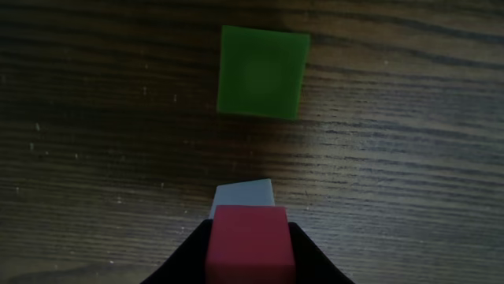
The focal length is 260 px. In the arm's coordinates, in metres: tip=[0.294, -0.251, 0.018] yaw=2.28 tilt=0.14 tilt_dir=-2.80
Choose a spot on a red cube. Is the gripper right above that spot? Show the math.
Red cube: pixel (249, 253)
Spot straight below the gripper: (247, 211)
Offset right in the image ≈ 0.001 m
Offset up in the image ≈ 0.012 m (measured in the arm's xy plane; from this camera angle, the point appears below the landing spot)
Image right, in the arm's axes = (cos(yaw), sin(yaw)) = (cos(2.28), sin(2.28)) = (-0.651, 0.759)
Image up, in the arm's axes = (-sin(yaw), cos(yaw)) = (-0.759, -0.651)
Move = offset right * image right + offset up * image up = 0.001 * (-0.651, 0.759) + 0.012 * (-0.759, -0.651) = (-0.010, -0.007) m
New position = tip + move = (0.294, -0.251) + (-0.010, -0.007) = (0.284, -0.258) m
Distance to move = sqrt((-0.010)^2 + (-0.007)^2) = 0.012 m
Lined up (within 0.02 m)? 0.012 < 0.02, so yes
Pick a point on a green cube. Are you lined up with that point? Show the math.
Green cube: pixel (263, 54)
Spot straight below the gripper: (247, 211)
Offset right in the image ≈ 0.006 m
Offset up in the image ≈ 0.065 m
Image right, in the arm's axes = (cos(yaw), sin(yaw)) = (cos(2.28), sin(2.28)) = (-0.651, 0.759)
Image up, in the arm's axes = (-sin(yaw), cos(yaw)) = (-0.759, -0.651)
Move = offset right * image right + offset up * image up = 0.006 * (-0.651, 0.759) + 0.065 * (-0.759, -0.651) = (-0.053, -0.038) m
New position = tip + move = (0.294, -0.251) + (-0.053, -0.038) = (0.241, -0.289) m
Distance to move = sqrt((-0.053)^2 + (-0.038)^2) = 0.065 m
Lined up (within 0.02 m)? 0.065 >= 0.02, so no
